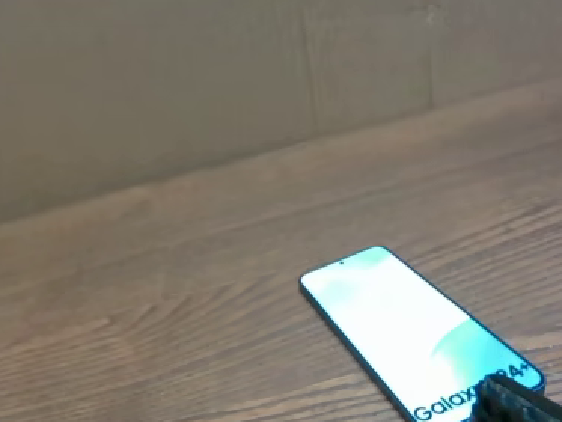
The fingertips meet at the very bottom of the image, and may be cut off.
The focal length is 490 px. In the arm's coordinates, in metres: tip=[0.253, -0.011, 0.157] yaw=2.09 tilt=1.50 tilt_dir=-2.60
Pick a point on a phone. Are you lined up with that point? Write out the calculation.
Phone: at (425, 348)
Where the gripper would land if it went straight down: below the image
Gap right in the image ≈ 0.095 m
Gap up in the image ≈ 0.151 m
Image right, in the arm's axes = (cos(yaw), sin(yaw)) = (cos(2.09), sin(2.09)) = (-0.496, 0.868)
Image up, in the arm's axes = (-sin(yaw), cos(yaw)) = (-0.868, -0.496)
Move = gap right × image right + gap up × image up = 0.095 × (-0.496, 0.868) + 0.151 × (-0.868, -0.496) = (-0.178, 0.008) m
Target = tip + move = (0.253, -0.011) + (-0.178, 0.008) = (0.075, -0.003) m
Distance to move = √((-0.178)² + 0.008²) = 0.178 m
Lined up (within 0.02 m)? 0.178 ≥ 0.02, so no
